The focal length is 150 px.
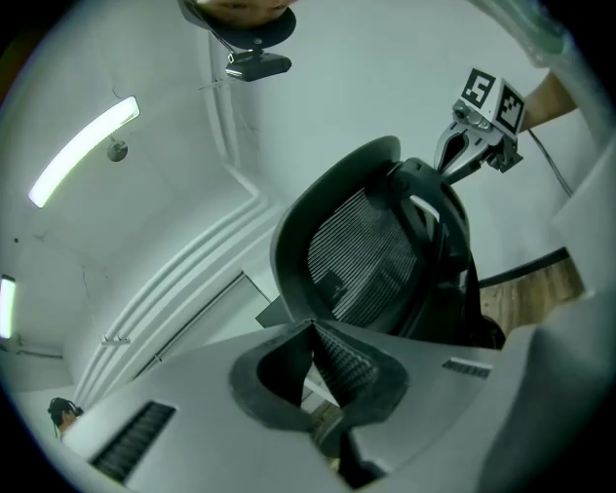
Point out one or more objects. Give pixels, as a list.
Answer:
- backrest (366,250)

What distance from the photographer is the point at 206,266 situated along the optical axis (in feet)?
4.558

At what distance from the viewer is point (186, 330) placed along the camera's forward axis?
140.0cm

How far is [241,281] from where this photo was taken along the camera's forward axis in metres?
1.705

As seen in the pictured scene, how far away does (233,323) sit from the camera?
155.4 cm

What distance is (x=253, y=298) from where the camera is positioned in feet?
5.506

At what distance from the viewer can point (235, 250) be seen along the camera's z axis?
1565 millimetres
